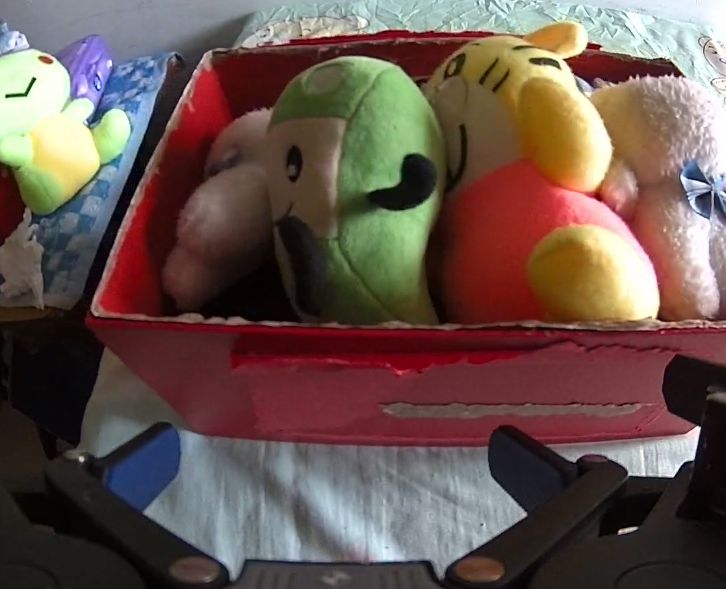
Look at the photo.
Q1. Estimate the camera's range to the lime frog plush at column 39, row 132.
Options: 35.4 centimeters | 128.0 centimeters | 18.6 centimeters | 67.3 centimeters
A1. 35.4 centimeters

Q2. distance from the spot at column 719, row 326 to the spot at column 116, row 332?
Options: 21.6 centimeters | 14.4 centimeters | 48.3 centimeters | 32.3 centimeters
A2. 21.6 centimeters

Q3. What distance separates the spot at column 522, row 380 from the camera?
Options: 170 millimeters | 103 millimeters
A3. 170 millimeters

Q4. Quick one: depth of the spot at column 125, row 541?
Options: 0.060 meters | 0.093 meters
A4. 0.060 meters

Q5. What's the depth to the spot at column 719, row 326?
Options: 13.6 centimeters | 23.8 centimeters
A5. 13.6 centimeters

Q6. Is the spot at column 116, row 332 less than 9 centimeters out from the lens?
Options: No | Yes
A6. No

